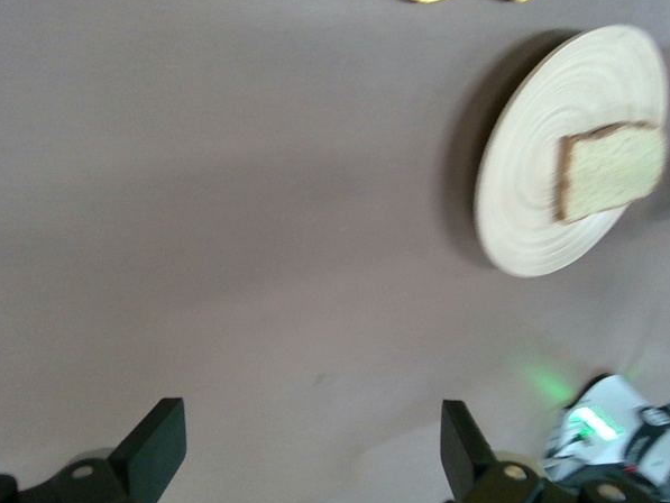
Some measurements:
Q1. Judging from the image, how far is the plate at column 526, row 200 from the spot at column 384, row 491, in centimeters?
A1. 52.2 centimeters.

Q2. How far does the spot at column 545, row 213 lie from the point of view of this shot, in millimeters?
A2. 577 millimeters.

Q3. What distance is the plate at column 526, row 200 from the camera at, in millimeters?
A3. 550 millimeters.

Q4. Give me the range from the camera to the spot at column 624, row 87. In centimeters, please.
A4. 53.0 centimeters.

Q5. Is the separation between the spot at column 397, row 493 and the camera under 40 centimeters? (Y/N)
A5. N.

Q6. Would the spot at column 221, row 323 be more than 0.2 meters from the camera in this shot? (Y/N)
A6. Y.

